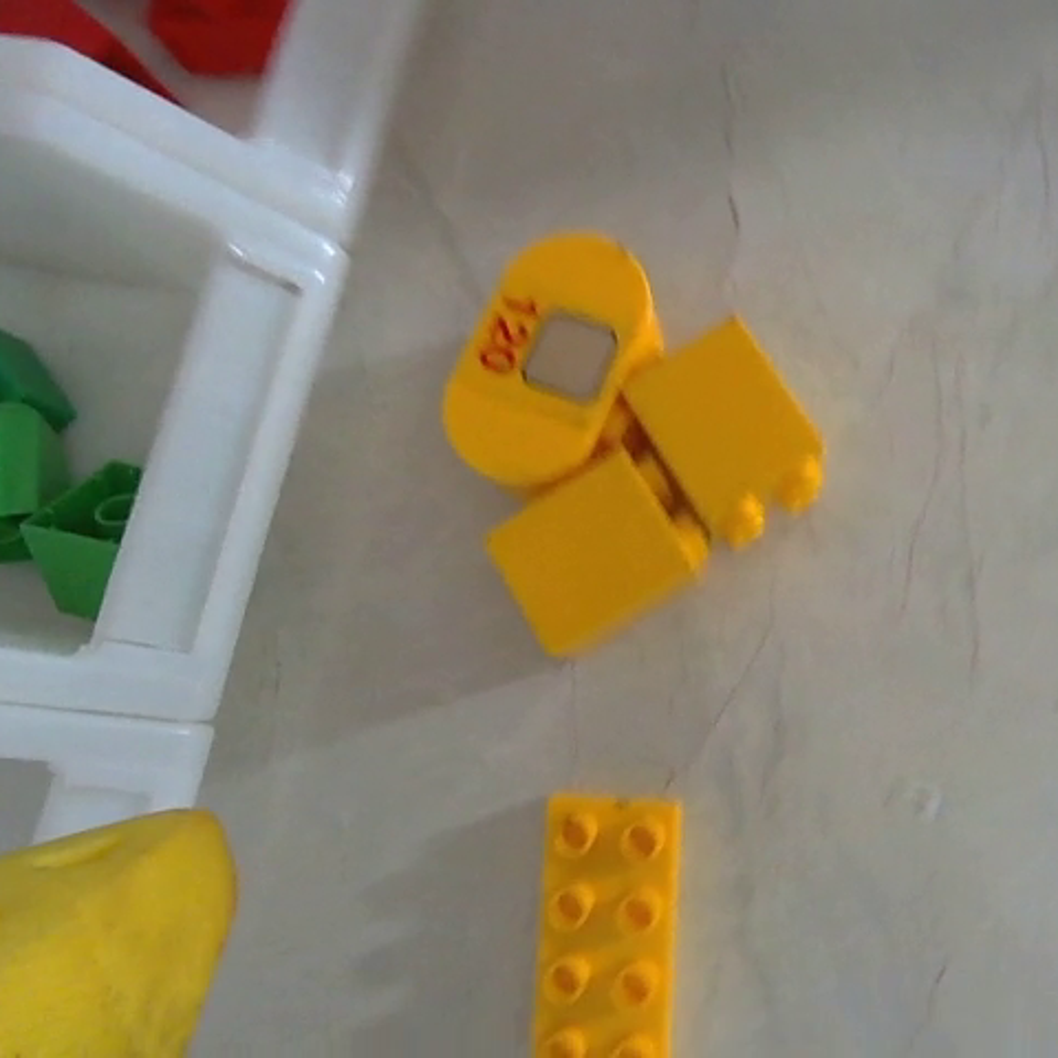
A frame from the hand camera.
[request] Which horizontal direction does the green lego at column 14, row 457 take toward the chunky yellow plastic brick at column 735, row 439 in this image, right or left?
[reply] right
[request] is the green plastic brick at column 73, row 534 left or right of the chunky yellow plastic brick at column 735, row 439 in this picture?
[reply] left
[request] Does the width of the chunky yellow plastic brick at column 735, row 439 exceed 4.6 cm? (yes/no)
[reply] No
